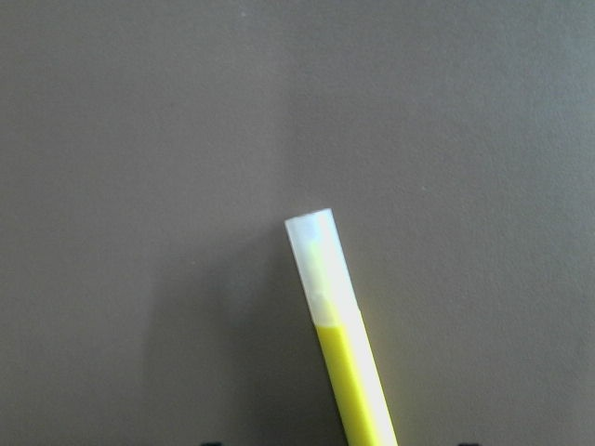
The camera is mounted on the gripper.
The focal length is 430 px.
**What's the depth of pixel (397,20) in this frame?**
Looks like 14.2 cm.

**What is the depth value of pixel (483,146)?**
Approximately 14.4 cm.

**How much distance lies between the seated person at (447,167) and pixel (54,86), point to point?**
I don't see the seated person anywhere in the frame.

**At which pixel can you see the yellow pen, and how far away, in centimetres?**
(338,325), 13.3 cm

